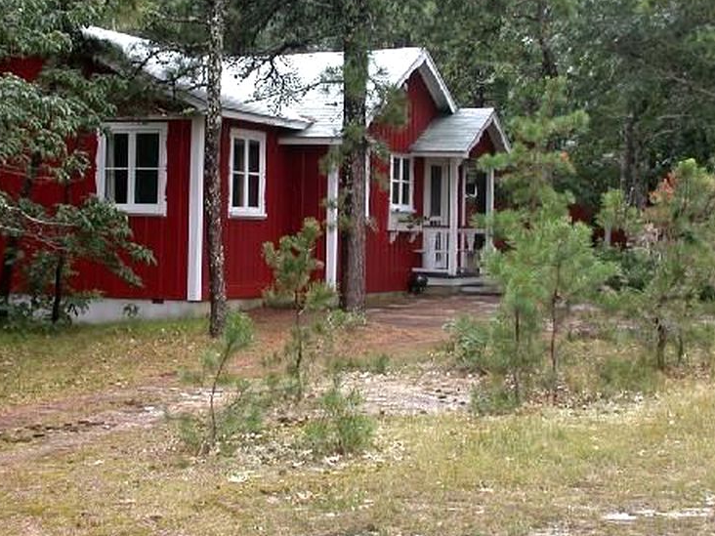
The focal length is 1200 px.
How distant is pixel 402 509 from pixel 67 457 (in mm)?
2725

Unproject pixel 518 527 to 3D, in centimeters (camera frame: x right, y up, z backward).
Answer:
(81, -132, -624)

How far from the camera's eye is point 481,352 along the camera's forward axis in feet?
38.5

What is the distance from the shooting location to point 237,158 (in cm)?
1938

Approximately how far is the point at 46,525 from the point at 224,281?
10.0 meters

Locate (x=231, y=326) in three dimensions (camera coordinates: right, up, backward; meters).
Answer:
(-0.81, -0.38, -7.77)

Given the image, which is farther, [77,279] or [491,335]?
[77,279]

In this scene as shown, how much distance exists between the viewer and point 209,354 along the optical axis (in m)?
8.67

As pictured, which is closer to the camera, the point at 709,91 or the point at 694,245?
the point at 694,245

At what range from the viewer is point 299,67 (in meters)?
23.2

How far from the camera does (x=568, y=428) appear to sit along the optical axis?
9.14 metres

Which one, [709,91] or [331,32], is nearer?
[331,32]

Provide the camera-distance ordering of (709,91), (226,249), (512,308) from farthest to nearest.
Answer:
1. (709,91)
2. (226,249)
3. (512,308)

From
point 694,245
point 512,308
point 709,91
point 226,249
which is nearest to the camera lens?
point 512,308

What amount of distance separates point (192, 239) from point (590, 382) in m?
8.46

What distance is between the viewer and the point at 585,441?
8558 mm

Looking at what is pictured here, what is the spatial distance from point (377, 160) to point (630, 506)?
14218 millimetres

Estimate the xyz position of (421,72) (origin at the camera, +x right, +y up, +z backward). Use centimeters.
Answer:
(128, 392, -2404)

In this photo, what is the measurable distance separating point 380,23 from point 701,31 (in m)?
5.77

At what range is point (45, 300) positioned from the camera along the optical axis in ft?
55.1

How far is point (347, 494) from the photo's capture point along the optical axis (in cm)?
691

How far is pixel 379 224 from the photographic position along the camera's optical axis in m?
22.7

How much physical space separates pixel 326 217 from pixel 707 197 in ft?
26.6
